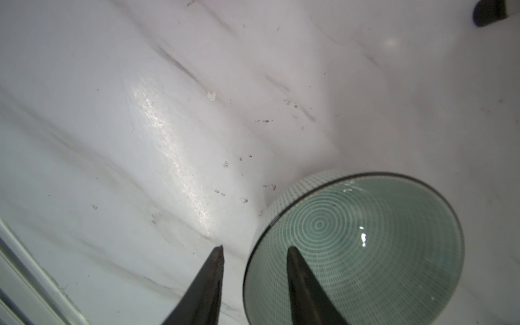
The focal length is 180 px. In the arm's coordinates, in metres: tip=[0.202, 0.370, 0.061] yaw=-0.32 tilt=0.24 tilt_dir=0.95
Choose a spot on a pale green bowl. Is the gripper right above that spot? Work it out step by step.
Pale green bowl: pixel (372, 228)
Spot straight below the gripper: (251, 257)
Gap right in the picture: about 0.087 m
Gap up in the picture: about -0.006 m (measured in the arm's xy plane; from this camera angle, the point appears above the landing spot)
Picture right, in the arm's axes = (cos(yaw), sin(yaw)) = (cos(-0.32), sin(-0.32)) = (0.949, -0.315)
Picture up, in the arm's axes = (-sin(yaw), cos(yaw)) = (0.315, 0.949)
Move = gap right * picture right + gap up * picture up = 0.087 * (0.949, -0.315) + (-0.006) * (0.315, 0.949) = (0.081, -0.033) m
Goal = tip + move = (0.202, 0.370) + (0.081, -0.033) = (0.283, 0.337) m
Length of the move = sqrt(0.081^2 + (-0.033)^2) = 0.087 m
Lined up (within 0.02 m)? 0.087 >= 0.02, so no
